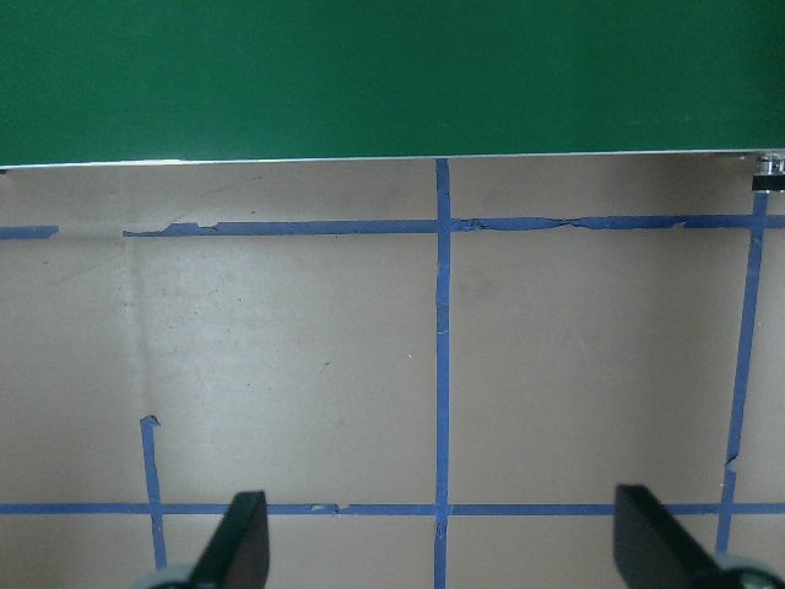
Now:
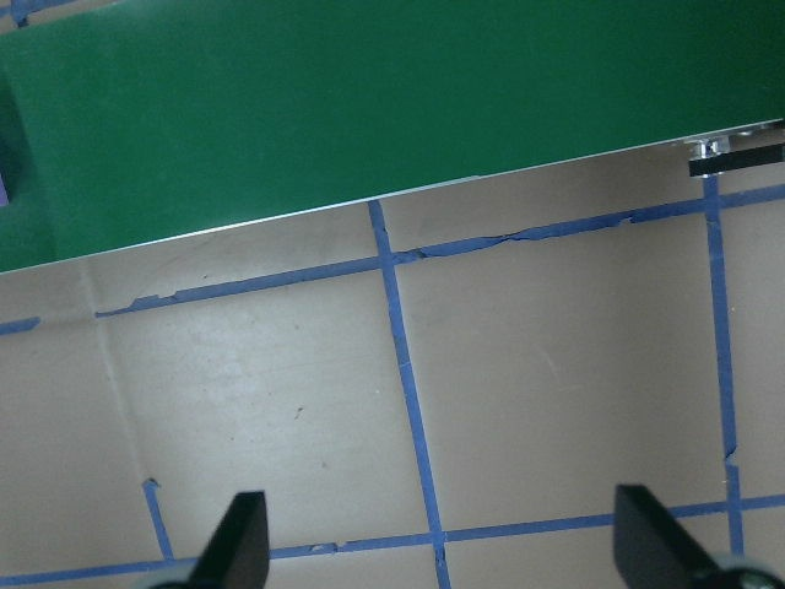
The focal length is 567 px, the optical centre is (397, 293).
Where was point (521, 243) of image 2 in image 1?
[579, 230]
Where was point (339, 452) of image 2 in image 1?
[358, 412]
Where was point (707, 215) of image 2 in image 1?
[752, 231]
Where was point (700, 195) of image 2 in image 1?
[750, 212]
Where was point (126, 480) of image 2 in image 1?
[124, 414]
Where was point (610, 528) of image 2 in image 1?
[610, 518]
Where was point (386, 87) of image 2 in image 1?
[501, 47]
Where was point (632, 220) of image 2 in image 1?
[685, 225]
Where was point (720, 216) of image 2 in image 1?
[763, 235]
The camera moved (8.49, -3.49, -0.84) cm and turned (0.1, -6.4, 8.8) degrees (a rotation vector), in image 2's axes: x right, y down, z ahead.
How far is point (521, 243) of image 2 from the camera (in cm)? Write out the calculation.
Same point in image 1: (579, 230)
Lens distortion: small
Without the rotation = (579, 230) rotated by (-0.1, 6.4, -8.8) degrees = (639, 195)
Disparity in x = 639 - 521 = 118 px
Pixels from centre = 639 - 397 = 242 px
Depth = (focal length * move right - pixels from centre * move ahead) / disparity = (567 * 8.49 - 242 * (-0.84)) / 118 = (4813.83 - (-203.28)) / 118 = 5017.11 / 118 = 42.5 cm
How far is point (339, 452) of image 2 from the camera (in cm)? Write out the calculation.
Same point in image 1: (358, 412)
Lens distortion: small
Without the rotation = (358, 412) rotated by (-0.1, 6.4, -8.8) degrees = (440, 413)
Disparity in x = 440 - 339 = 101 px
Pixels from centre = 440 - 397 = 43 px
Depth = (focal length * move right - pixels from centre * move ahead) / disparity = (567 * 8.49 - 43 * (-0.84)) / 101 = (4813.83 - (-36.12)) / 101 = 4849.95 / 101 = 48.0 cm
